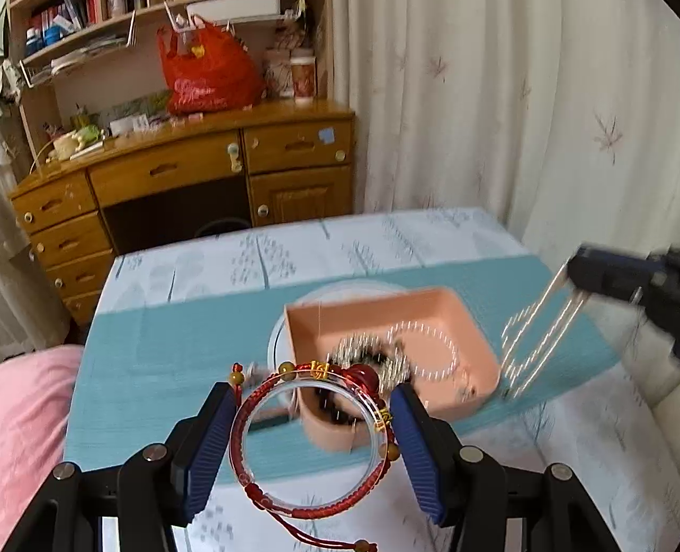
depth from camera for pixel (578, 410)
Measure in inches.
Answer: Around 10.2 in.
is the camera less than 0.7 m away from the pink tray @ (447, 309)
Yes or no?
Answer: yes
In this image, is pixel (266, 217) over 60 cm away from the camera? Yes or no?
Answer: yes
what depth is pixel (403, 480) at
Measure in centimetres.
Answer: Depth: 21.9 cm.
